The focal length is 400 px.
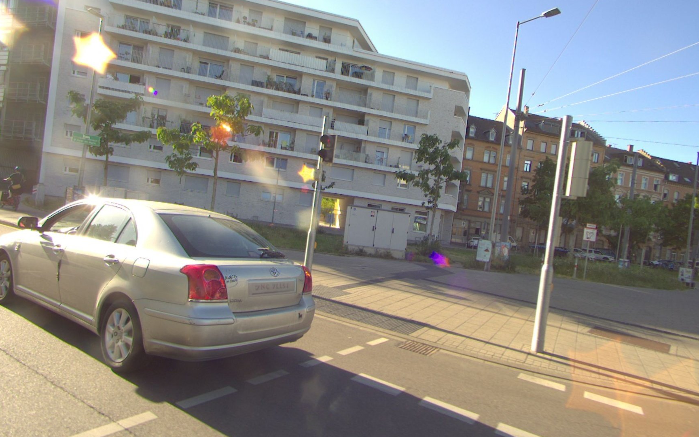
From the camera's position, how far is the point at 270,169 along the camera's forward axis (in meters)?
40.8

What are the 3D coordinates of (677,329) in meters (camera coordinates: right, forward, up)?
(7.78, 9.30, -2.53)

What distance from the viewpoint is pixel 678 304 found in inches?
565

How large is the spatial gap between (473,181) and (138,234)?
203 ft

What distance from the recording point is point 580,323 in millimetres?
8393

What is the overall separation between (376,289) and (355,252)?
632 cm

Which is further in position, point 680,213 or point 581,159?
point 680,213

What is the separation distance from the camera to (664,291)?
19.3 meters

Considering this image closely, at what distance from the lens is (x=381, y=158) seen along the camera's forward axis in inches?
1666

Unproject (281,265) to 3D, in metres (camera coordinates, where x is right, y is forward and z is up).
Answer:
(-0.63, 3.72, -0.42)

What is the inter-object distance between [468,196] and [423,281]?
2081 inches

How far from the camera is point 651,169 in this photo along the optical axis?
69172 millimetres

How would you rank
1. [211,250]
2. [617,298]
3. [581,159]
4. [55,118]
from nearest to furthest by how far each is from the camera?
[211,250]
[581,159]
[617,298]
[55,118]

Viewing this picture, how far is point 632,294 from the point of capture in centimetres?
1546

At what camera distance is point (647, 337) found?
26.0ft

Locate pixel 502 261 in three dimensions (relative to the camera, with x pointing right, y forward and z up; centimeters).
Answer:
(673, 1745, -183)

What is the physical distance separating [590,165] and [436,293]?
4.87 meters

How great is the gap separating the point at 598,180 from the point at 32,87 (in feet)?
160

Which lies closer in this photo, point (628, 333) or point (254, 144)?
point (628, 333)

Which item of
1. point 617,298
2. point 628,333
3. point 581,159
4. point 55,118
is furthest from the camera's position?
point 55,118

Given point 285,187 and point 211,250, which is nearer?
point 211,250

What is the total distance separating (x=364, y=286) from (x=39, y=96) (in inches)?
1689

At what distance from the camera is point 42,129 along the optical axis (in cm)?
4025
